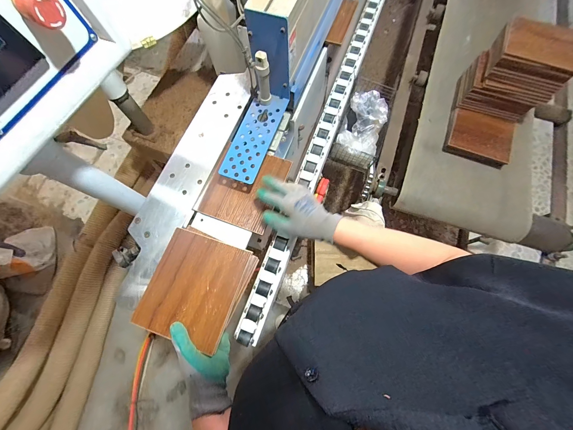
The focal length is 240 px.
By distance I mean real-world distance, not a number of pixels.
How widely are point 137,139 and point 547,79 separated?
1.357 m

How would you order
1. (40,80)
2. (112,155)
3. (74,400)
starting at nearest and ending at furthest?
(40,80) → (74,400) → (112,155)

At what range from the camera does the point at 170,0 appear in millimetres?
761

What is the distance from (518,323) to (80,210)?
2090 mm

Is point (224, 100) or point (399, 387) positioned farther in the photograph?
point (224, 100)

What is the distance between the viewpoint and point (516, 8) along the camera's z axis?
2.738 ft

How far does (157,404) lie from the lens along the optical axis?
129.0cm

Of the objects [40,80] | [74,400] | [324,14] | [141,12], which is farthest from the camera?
[74,400]

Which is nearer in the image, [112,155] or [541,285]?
[541,285]

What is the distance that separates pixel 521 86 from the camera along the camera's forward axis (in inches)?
27.80

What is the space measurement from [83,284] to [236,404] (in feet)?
4.902

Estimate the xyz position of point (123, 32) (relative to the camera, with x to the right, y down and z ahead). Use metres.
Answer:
(-0.463, -0.518, 0.692)

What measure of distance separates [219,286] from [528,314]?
1.341ft

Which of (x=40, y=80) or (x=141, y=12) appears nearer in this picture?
(x=40, y=80)

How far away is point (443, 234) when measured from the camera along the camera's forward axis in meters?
1.450

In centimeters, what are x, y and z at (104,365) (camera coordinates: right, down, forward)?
(-99.9, 82.2, 133.4)

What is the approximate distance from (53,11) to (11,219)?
1887mm

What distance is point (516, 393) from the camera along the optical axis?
0.148m

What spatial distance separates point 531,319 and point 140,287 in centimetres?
55.6

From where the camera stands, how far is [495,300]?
199 mm

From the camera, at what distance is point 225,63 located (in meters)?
0.856

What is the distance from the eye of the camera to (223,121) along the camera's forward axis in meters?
0.586

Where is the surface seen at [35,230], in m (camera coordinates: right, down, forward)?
(-1.537, 0.094, 1.492)
